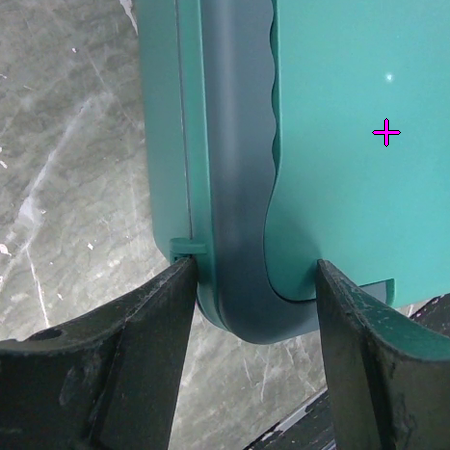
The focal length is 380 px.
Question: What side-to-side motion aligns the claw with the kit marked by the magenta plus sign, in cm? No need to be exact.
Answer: right by 5 cm

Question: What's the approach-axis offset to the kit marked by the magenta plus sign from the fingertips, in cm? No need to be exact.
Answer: about 5 cm

